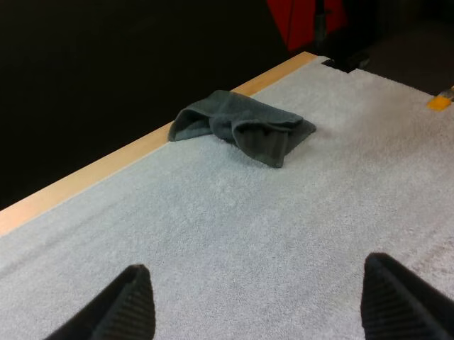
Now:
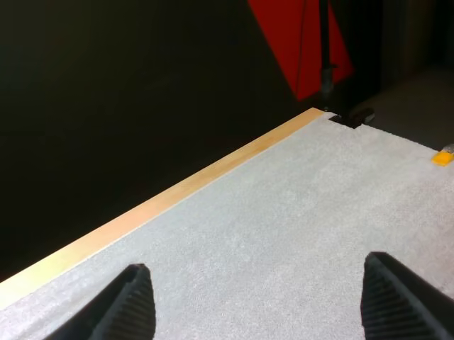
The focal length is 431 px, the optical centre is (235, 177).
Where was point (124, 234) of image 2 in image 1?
[103, 178]
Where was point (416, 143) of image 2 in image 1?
[412, 88]
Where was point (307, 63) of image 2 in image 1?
[300, 9]
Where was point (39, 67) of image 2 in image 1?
[12, 2]
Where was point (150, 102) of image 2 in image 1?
[132, 45]
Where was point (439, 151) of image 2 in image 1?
[435, 96]
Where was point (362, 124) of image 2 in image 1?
[357, 68]
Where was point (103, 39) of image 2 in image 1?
out of view
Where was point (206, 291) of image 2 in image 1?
[189, 235]
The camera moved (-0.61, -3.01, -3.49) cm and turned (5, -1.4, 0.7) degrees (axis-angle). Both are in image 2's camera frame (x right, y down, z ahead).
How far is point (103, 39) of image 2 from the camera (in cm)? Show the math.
Same point in image 1: out of view, so can't triangulate
Depth ≈ 99.0 cm
